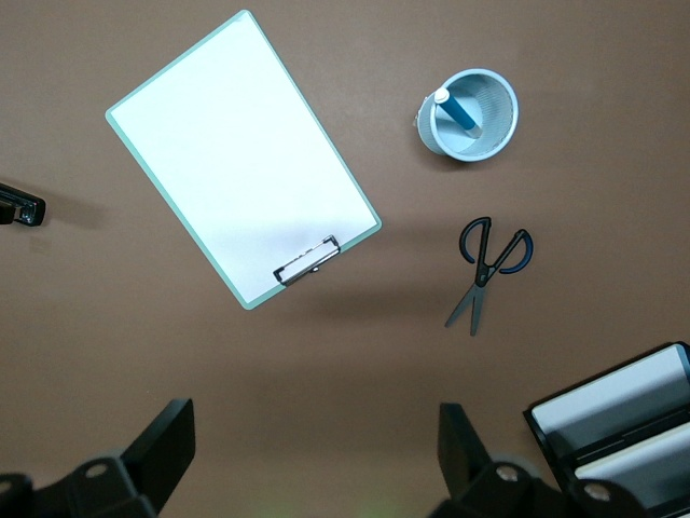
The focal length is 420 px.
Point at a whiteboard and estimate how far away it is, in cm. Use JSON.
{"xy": [221, 130], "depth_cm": 52.1}
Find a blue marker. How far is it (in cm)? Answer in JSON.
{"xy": [444, 99], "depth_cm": 40.1}
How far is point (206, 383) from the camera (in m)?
0.604
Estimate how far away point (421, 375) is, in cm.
59.4
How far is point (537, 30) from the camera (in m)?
0.491
